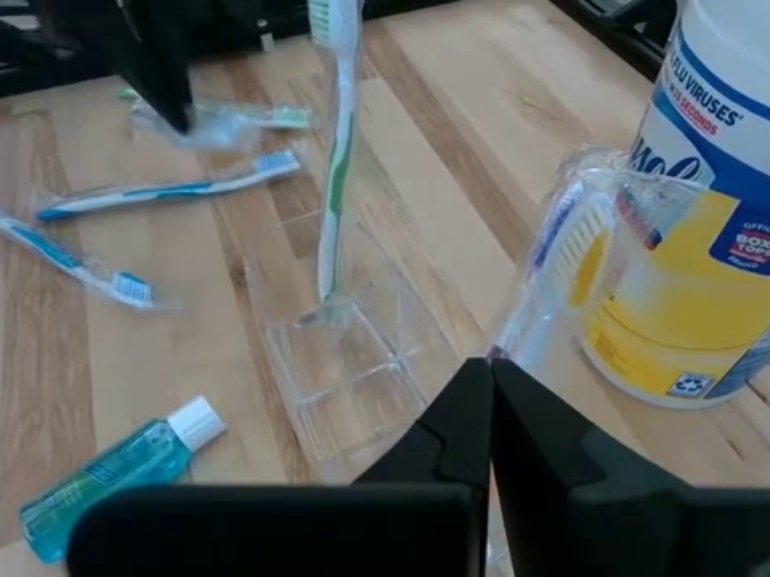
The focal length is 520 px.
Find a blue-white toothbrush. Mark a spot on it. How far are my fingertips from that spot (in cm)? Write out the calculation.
Where the fingertips would meet: at (489, 380), depth ≈ 10.9 cm
Blue-white toothbrush: at (273, 165), depth ≈ 39.5 cm
Ahead = object depth - fingertip depth = 39.5 - 10.9 = 28.6 cm
Right of the fingertips ≈ -13.6 cm
Down from the fingertips ≈ -11.4 cm
Straight-line distance = √(ahead² + right² + down²) = √(28.6² + (-13.6)² + (-11.4)²) = 33.7 cm
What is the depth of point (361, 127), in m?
0.435
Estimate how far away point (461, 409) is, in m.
0.079
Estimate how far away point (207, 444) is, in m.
0.272
